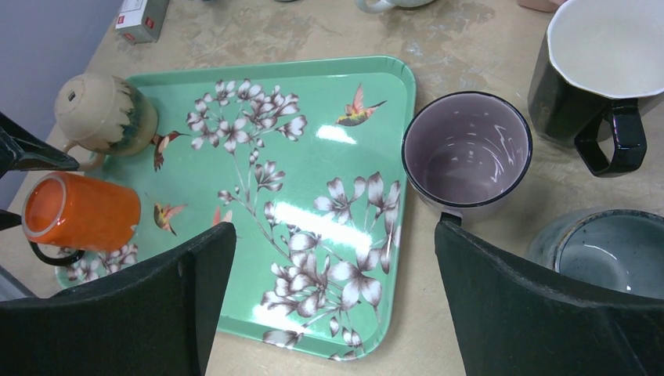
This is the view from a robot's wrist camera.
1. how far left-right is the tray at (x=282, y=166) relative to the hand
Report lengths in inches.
2.4 inches left.
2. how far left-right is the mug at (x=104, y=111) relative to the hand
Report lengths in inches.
10.8 inches left.
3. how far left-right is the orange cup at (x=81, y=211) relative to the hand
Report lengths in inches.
11.3 inches left.
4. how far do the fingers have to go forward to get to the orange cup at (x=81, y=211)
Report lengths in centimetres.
13.9 centimetres.
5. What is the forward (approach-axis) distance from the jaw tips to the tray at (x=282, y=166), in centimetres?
18.2 centimetres.
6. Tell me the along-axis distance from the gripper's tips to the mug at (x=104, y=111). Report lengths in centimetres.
24.3 centimetres.
